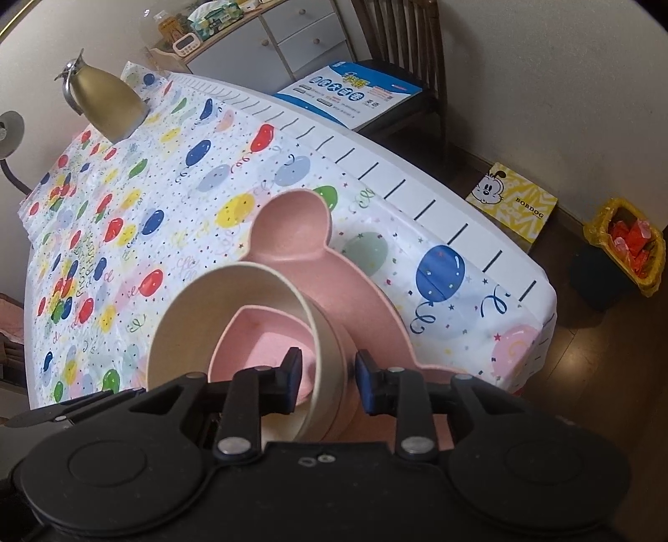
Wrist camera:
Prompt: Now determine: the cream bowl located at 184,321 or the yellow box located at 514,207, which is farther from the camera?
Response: That's the yellow box.

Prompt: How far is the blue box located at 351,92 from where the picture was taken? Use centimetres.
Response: The camera is 79.9 centimetres from the blue box located at 351,92.

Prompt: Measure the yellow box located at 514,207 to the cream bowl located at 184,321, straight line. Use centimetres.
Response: Roughly 101.2 centimetres in a straight line.

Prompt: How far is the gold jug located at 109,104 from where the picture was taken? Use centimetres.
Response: That's 51.3 centimetres.

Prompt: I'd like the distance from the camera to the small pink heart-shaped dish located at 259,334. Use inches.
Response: I'd say 6.6 inches.

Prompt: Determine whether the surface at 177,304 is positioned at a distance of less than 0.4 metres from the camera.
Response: Yes

